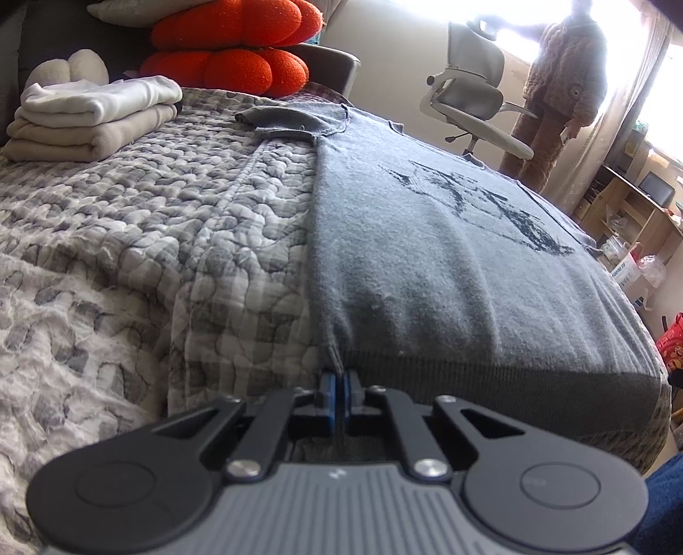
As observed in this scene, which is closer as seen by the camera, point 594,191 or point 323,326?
point 323,326

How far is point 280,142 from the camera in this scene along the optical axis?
30.7 cm

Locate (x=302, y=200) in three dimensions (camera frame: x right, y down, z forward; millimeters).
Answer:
(-25, -72, 222)

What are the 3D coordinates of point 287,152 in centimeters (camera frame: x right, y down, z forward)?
(-4.9, -14.6, 28.8)

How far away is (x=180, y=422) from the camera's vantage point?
2.93 inches

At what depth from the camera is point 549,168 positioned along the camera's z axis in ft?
4.40

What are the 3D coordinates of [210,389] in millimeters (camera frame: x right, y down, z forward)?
(-67, 47, 155)

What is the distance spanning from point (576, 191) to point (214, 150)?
2558 millimetres

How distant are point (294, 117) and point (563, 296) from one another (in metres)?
0.36

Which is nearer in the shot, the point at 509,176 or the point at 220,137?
the point at 220,137

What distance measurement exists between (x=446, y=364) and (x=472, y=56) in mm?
1738

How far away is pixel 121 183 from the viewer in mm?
208

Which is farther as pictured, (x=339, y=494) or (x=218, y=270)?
(x=218, y=270)

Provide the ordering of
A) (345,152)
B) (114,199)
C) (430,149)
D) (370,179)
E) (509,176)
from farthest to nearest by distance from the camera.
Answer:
(509,176) > (430,149) > (345,152) > (370,179) > (114,199)

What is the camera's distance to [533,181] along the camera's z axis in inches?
55.46

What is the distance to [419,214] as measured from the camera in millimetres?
254

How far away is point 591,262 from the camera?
1.213 feet

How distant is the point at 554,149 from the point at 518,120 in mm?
290

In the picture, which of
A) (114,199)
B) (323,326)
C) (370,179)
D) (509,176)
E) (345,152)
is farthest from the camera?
(509,176)

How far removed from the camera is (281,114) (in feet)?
1.13

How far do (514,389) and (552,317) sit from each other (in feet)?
0.29

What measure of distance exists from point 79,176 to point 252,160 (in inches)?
6.49

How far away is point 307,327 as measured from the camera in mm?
161
